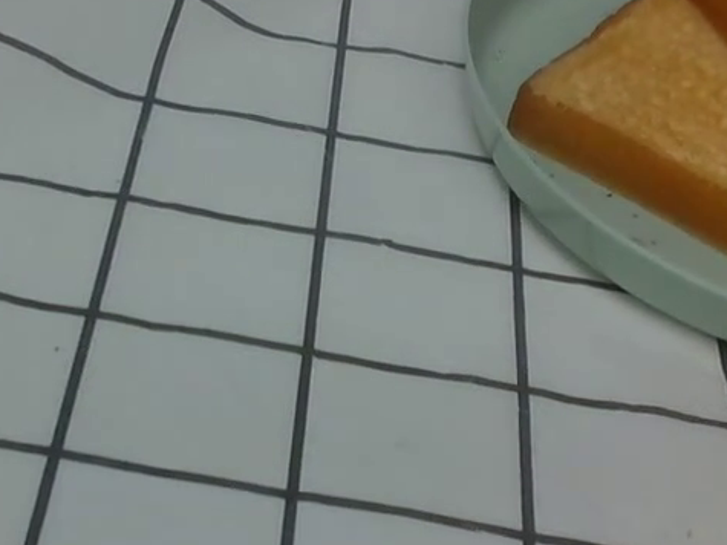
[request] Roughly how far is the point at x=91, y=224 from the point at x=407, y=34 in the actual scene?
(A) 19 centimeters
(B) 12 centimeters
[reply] B
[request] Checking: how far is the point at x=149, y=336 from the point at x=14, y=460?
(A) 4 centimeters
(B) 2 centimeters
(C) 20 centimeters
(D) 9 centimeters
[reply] A
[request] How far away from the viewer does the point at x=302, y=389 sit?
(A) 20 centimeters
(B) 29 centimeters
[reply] B
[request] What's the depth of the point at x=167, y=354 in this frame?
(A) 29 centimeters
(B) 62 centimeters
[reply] A
